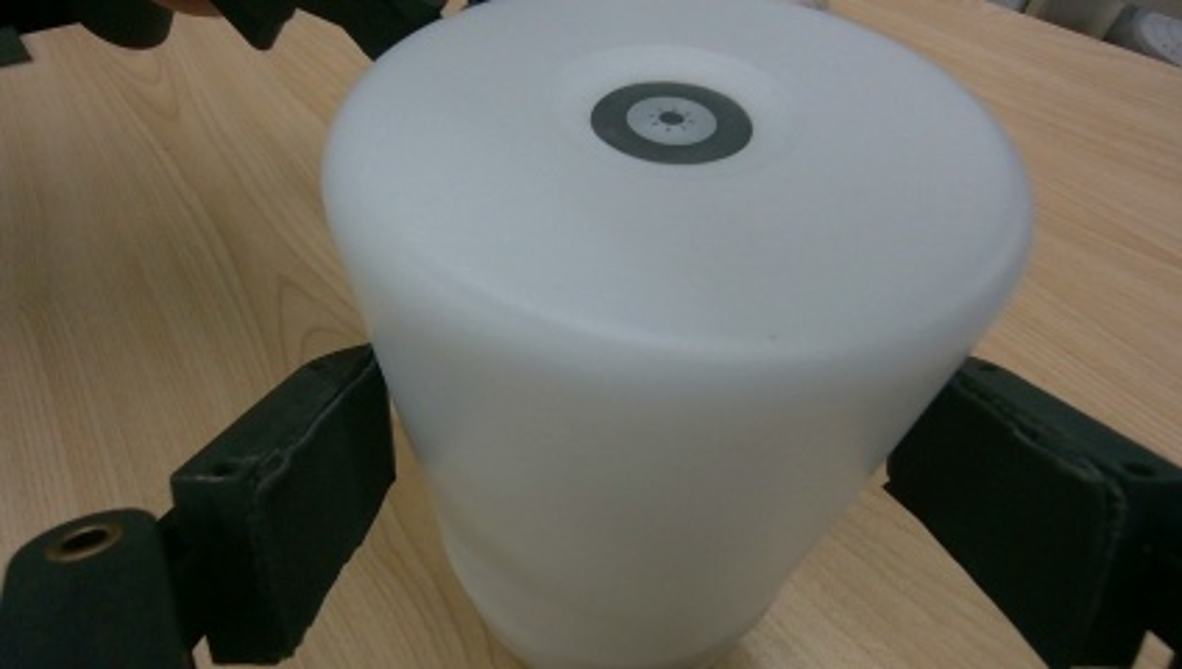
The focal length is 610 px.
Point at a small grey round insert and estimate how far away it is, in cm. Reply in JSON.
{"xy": [676, 124], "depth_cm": 6.5}
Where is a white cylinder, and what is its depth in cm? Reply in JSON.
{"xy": [678, 321], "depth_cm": 4.9}
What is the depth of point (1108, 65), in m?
0.34
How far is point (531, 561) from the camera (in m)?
0.08
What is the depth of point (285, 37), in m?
0.35
